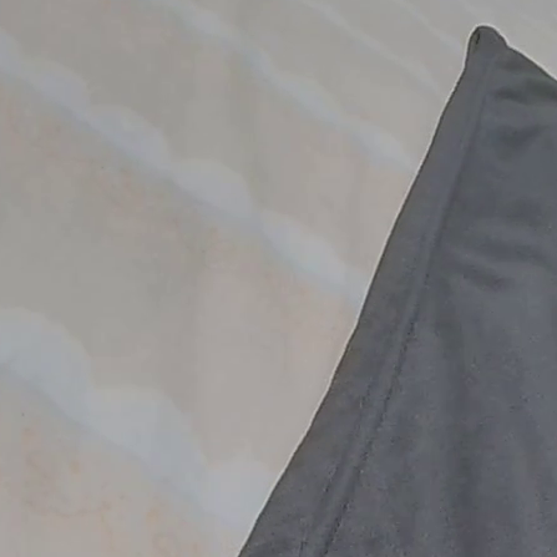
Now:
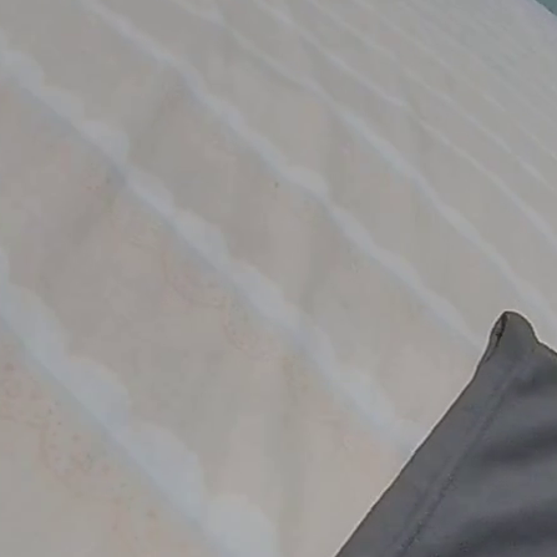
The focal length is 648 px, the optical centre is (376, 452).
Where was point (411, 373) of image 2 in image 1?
[351, 84]
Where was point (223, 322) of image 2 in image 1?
[166, 35]
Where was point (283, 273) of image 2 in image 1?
[215, 4]
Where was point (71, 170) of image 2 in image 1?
out of view
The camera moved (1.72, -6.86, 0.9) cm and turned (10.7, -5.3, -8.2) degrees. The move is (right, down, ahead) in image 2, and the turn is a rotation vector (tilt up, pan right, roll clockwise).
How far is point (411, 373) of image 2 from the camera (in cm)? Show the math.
Match in image 1: (351, 84)
Lens distortion: too large to triangulate
Estimated depth ≈ 25.3 cm
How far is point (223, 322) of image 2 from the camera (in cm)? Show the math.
Match in image 1: (166, 35)
Lens distortion: too large to triangulate
Estimated depth ≈ 21.5 cm
